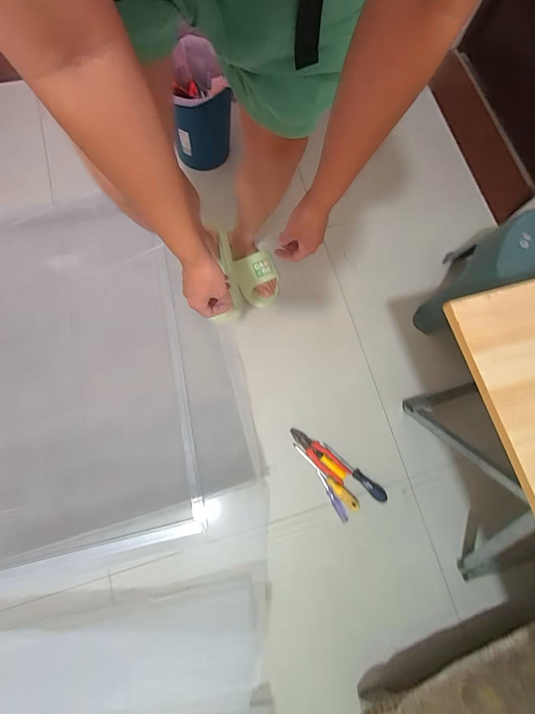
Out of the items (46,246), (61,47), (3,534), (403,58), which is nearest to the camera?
(61,47)

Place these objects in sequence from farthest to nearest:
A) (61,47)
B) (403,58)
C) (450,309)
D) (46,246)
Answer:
(46,246)
(450,309)
(403,58)
(61,47)

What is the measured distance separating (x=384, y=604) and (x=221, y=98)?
1570 millimetres

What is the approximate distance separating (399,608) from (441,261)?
1026 mm

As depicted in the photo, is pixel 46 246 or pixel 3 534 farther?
pixel 46 246

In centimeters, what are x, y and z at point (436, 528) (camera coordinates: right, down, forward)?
(45.2, 45.9, 84.0)

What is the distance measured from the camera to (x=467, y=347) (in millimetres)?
402

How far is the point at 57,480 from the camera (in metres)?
0.84

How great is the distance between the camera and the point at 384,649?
791 mm

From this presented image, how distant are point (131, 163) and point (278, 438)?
0.74 metres

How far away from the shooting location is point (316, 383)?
943 mm

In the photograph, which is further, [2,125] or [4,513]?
[2,125]

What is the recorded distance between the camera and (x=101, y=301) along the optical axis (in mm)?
975

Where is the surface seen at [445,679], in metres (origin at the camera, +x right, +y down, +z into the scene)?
(0.375, 0.680, 0.662)

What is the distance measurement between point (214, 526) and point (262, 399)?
0.35 m

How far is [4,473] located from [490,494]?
4.234ft

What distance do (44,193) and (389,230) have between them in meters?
1.14

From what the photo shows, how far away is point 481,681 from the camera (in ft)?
2.12

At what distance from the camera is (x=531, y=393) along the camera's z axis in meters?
0.41

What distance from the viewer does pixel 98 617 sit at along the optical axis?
760 mm

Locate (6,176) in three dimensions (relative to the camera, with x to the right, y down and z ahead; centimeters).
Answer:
(-84.5, -58.5, 101.9)

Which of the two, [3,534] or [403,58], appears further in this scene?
[3,534]

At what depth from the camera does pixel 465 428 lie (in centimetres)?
74.7
